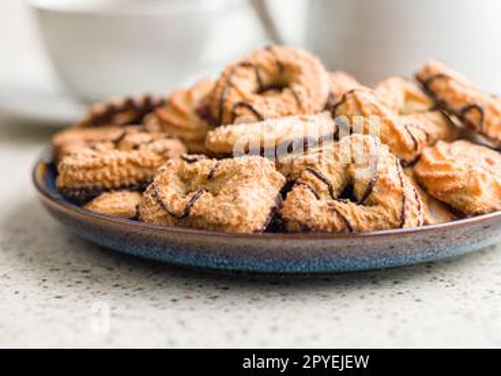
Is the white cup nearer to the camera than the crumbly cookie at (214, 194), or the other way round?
the crumbly cookie

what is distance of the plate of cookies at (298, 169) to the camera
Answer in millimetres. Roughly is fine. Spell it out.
five hundred fifteen millimetres

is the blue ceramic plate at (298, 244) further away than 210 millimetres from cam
yep

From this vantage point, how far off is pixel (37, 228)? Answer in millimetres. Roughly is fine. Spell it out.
five hundred eighty-eight millimetres

